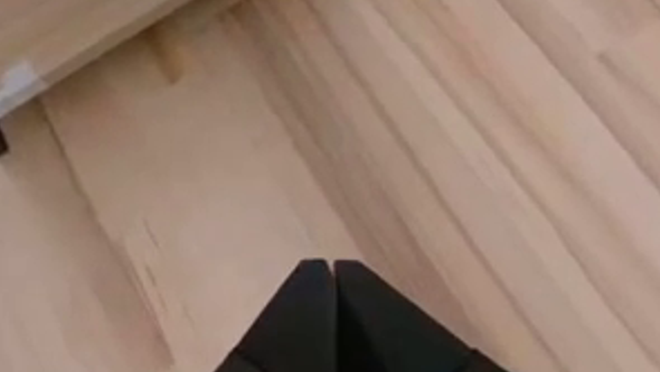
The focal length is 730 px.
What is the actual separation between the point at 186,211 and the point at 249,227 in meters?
0.04

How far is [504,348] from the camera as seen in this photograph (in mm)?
366

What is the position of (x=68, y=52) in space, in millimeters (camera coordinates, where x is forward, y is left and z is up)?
(376, 140, 71)

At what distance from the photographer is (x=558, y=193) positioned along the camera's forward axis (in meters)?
0.39

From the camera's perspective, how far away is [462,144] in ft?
1.30

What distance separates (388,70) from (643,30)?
14.1 cm

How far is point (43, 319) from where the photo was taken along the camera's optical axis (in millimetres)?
381

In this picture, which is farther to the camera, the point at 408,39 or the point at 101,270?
the point at 408,39

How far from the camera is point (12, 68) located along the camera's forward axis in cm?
37.5

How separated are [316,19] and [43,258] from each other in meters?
0.21

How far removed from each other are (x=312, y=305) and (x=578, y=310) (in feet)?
1.02

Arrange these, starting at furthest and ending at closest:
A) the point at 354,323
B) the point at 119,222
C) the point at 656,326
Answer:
the point at 119,222
the point at 656,326
the point at 354,323

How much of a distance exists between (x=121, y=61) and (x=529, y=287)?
26.1 cm

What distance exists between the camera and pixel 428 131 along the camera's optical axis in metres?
0.40

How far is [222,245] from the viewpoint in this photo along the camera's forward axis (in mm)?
388

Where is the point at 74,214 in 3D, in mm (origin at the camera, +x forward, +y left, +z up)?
(398, 144, -16)

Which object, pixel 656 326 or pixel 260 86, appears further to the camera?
pixel 260 86

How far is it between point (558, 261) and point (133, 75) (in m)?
0.26

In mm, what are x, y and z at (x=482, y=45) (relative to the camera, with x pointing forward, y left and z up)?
(413, -84, 79)

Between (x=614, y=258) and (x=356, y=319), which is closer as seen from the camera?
(x=356, y=319)

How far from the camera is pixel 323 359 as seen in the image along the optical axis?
0.07 m

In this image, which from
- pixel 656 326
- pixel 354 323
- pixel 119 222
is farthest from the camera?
pixel 119 222

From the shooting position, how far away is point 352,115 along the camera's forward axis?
1.329ft
